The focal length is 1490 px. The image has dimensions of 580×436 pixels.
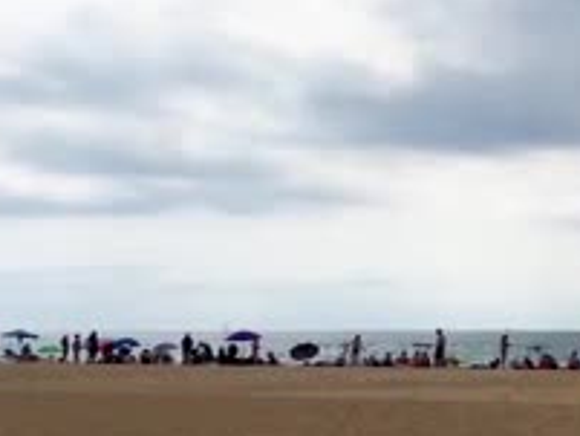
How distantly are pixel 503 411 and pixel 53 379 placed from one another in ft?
82.7

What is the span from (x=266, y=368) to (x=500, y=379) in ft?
62.6

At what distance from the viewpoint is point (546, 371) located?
62.1 m

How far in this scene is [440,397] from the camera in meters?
42.9

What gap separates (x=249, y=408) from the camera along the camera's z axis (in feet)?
126

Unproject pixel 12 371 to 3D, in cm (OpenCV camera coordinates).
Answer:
(-1185, 660, 6572)

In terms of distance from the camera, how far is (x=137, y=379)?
189 ft

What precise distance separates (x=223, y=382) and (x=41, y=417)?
19.6 metres

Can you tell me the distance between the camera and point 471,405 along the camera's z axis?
38453 millimetres

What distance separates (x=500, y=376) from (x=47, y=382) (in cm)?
1687

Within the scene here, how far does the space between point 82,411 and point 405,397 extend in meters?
9.91

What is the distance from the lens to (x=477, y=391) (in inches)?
1816

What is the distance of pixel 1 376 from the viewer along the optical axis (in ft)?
197

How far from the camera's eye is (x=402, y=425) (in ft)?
104

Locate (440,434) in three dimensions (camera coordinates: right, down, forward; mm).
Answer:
(2992, 4318, 29559)

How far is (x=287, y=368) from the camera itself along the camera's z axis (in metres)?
70.4

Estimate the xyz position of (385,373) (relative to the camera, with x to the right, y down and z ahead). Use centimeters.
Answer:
(400, 654, 6234)
